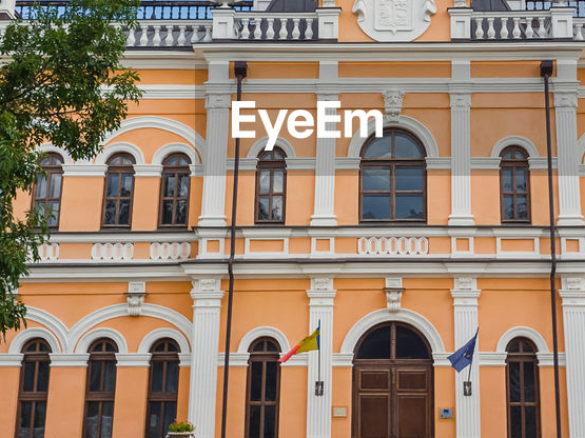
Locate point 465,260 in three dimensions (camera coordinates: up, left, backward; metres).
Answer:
(-0.83, -3.43, -18.78)

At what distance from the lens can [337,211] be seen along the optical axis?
19621 millimetres

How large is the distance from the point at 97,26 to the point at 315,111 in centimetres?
1013

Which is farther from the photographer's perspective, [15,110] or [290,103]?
[290,103]

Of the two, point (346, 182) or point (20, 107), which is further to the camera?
point (346, 182)

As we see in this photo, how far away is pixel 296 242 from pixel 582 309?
5.83 metres

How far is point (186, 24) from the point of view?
20849 millimetres

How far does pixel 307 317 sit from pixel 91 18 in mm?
10241

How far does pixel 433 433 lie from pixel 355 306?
9.34 feet

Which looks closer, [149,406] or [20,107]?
[20,107]

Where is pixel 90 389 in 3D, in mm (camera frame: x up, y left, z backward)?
(-3355, 3990, -20068)

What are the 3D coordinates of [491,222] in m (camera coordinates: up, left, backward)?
(-0.09, -4.07, -19.24)

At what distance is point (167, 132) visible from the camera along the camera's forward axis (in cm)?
2055

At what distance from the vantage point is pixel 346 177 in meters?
19.7

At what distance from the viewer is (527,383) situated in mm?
18701

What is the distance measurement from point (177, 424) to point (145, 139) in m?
6.05

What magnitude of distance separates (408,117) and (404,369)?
5.12 m

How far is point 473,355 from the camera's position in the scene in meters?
18.6

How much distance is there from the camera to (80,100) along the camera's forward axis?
404 inches

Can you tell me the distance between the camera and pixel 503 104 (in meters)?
19.5

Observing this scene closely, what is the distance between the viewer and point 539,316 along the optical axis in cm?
1871
